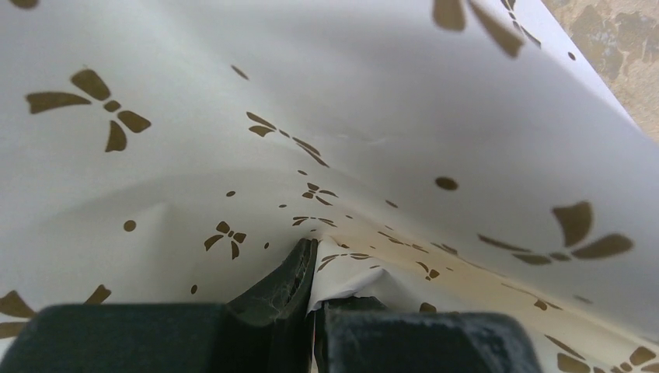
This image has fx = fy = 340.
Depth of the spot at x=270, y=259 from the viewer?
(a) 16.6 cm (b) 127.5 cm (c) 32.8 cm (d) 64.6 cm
(a)
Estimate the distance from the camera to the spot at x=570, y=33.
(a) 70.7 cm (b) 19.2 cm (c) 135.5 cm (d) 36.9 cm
(b)
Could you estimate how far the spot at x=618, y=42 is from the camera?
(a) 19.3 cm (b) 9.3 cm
(a)
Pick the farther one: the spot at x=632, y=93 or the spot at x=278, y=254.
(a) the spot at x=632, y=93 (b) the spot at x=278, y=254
(a)
